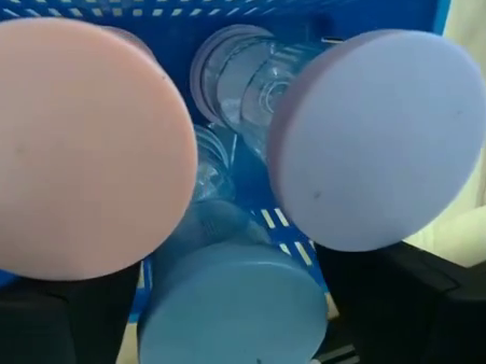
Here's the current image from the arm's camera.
- For alignment with the pink disc @ 50,136, how should the TCP move across and up or down in its own frame? Measure in centimetres. Count right and down as positive.
= -3.4, -4.1
